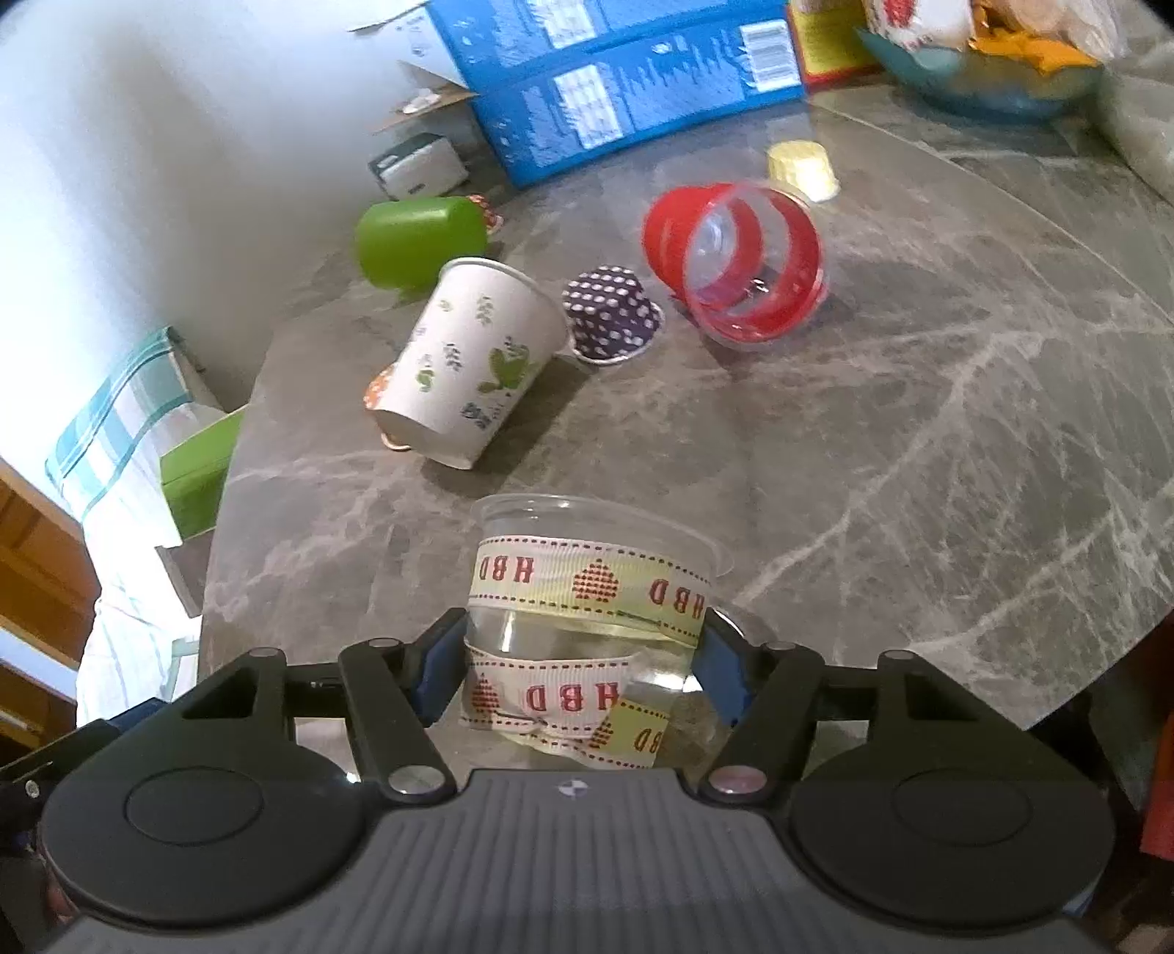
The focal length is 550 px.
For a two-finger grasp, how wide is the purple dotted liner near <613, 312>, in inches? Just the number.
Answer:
1.7
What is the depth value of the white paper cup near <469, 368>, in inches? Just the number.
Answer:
9.0
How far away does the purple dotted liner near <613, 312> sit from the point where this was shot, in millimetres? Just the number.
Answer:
251
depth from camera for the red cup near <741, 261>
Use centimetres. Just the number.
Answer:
24.9
